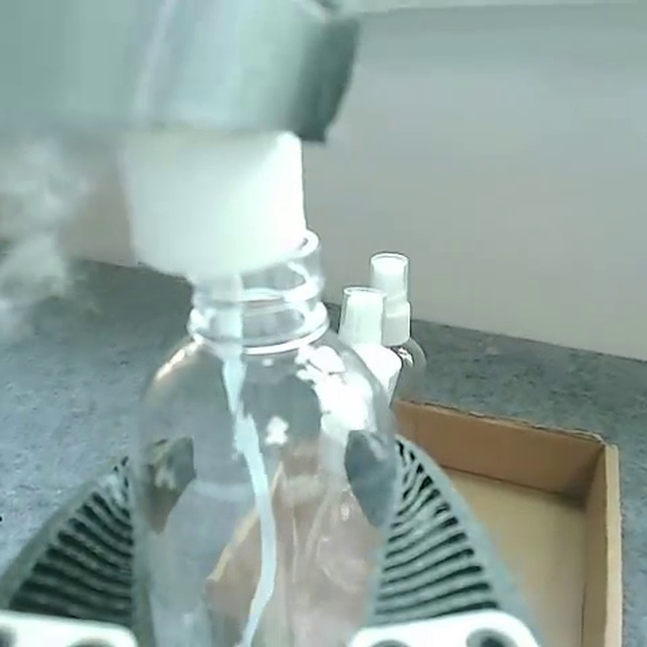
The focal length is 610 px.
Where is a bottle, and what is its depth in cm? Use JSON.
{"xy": [263, 519], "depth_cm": 9.4}
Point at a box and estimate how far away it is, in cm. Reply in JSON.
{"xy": [539, 485], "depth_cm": 33.4}
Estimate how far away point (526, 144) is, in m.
0.424
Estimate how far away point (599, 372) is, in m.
0.436
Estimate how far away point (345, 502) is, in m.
0.097
